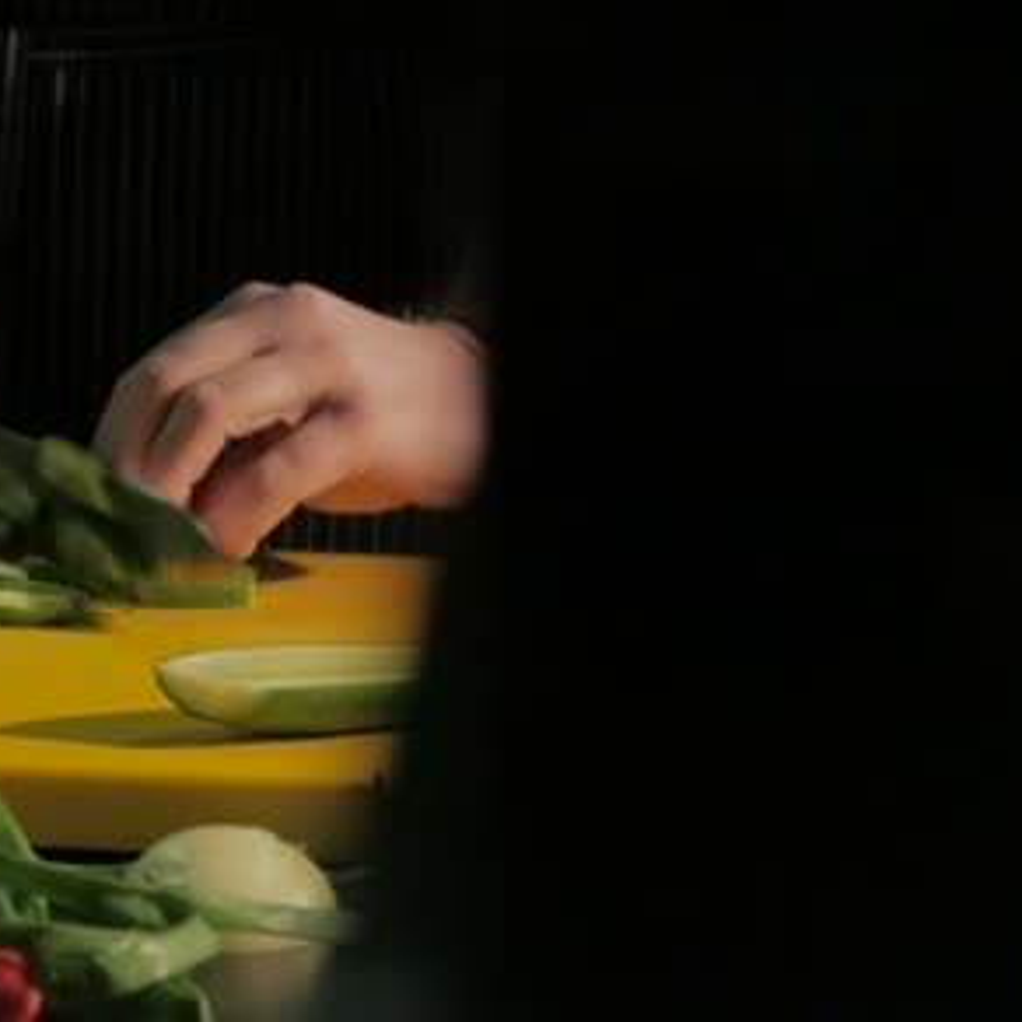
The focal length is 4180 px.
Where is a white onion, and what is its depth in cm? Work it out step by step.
Location: (236, 873)
Edges: (145, 852), (334, 901)
Size in the image = √((334 - 145)² + (901 - 852)²) = 195 px
Physical size ≈ 6.5 cm
Distance = focal length · physical size / size in the image = 4180 · 6.5 / 195 = 139.3 cm
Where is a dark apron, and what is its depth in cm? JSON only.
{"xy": [33, 215], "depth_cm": 226.8}
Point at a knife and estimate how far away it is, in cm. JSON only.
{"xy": [82, 505], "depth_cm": 196.0}
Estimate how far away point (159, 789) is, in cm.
156.6
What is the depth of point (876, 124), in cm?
85.5
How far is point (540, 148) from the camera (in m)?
0.858
